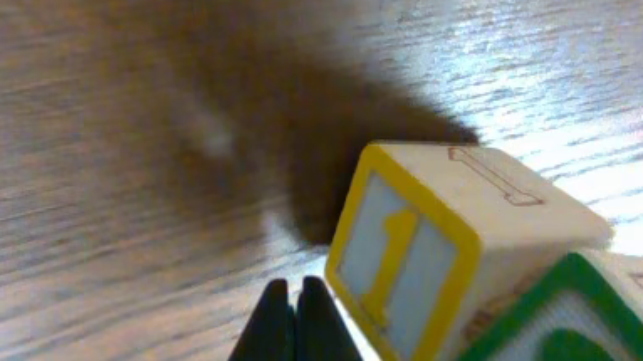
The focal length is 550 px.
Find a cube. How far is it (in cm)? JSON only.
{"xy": [457, 222], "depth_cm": 7.5}
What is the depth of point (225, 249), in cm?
9.9
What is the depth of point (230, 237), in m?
0.098
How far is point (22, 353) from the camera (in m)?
0.093
